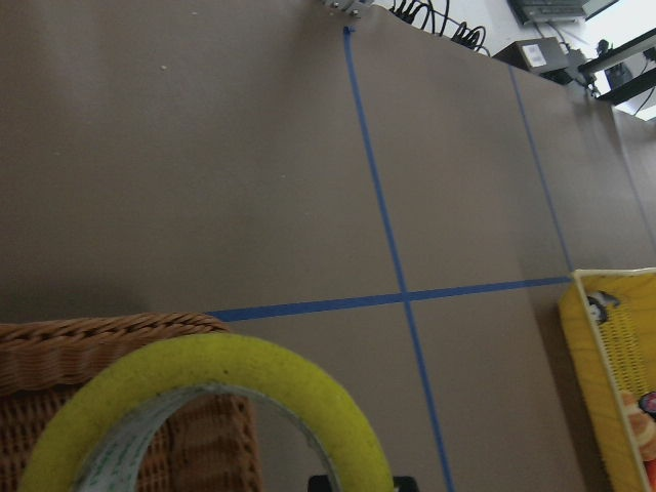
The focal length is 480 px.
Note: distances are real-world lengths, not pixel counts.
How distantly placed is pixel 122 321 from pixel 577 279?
0.517 metres

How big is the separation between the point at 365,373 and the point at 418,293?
106 mm

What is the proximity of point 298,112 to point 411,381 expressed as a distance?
0.913ft

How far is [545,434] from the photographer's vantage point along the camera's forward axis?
51.1cm

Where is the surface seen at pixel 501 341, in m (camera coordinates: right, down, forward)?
(0.188, 0.102, 0.515)

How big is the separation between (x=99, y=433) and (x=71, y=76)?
332 millimetres

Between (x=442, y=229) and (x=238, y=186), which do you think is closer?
(x=238, y=186)

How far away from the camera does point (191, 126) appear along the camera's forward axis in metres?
0.402

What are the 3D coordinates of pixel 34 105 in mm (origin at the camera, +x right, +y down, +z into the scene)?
(-214, -104, 345)

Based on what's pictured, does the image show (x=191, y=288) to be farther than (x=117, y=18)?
No

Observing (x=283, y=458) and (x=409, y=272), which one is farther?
(x=409, y=272)

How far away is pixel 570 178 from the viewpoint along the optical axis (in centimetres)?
69.2

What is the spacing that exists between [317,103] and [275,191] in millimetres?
115

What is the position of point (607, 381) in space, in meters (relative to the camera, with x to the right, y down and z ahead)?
(0.315, 0.151, 0.535)

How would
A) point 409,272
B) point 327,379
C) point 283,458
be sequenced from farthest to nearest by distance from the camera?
point 409,272 → point 283,458 → point 327,379

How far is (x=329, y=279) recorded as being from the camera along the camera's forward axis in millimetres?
427

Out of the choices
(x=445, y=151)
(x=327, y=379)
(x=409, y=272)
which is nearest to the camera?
(x=327, y=379)

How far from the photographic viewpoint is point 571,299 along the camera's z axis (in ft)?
1.895

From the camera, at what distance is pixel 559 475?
50.6 cm

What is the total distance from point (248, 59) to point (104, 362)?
1.000ft

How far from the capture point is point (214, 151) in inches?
16.01

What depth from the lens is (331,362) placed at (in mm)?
404

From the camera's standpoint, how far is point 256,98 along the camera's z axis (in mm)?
444
